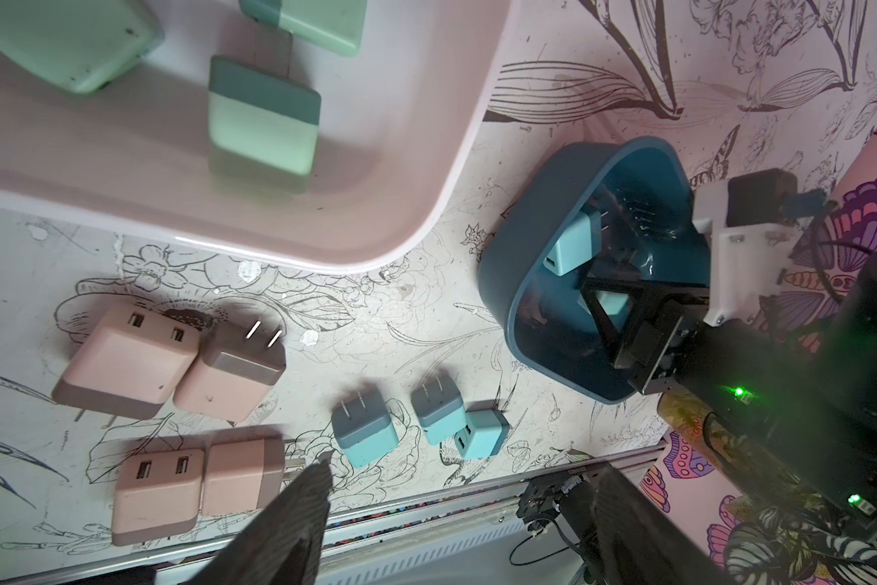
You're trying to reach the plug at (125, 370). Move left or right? left
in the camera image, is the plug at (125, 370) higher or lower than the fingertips higher
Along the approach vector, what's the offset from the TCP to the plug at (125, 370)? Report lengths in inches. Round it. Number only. 3
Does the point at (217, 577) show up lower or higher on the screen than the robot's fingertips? lower
